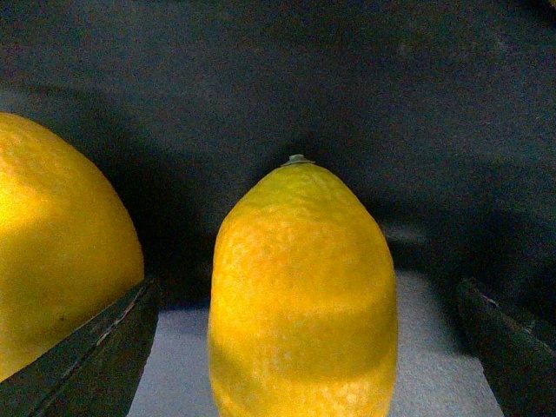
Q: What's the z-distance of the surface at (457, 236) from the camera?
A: 12 centimeters.
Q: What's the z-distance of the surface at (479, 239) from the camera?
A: 12 centimeters.
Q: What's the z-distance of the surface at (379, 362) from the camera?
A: 8 centimeters.
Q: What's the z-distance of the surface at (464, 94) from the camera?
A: 12 centimeters.
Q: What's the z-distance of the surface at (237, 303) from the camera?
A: 8 centimeters.
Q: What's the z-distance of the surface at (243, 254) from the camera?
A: 8 centimeters.
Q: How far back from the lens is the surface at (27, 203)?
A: 8 centimeters.
